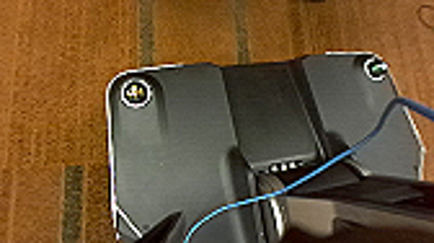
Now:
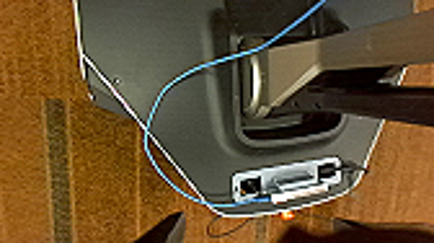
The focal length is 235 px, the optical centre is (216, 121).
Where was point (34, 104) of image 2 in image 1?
[55, 172]
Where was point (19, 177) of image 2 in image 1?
out of view
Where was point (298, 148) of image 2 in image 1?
hidden
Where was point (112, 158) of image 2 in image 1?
hidden
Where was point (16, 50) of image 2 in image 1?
[46, 124]
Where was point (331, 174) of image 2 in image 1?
hidden
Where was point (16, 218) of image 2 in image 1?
out of view
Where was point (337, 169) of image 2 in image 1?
hidden
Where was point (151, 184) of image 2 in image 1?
out of view
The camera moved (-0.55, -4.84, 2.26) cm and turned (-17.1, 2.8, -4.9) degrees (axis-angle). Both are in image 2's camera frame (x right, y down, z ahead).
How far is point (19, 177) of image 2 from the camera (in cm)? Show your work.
Match in image 1: out of view, so can't triangulate
Estimated depth: about 62.7 cm
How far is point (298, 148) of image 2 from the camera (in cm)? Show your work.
Match in image 1: hidden, so can't triangulate
Estimated depth: about 44.5 cm
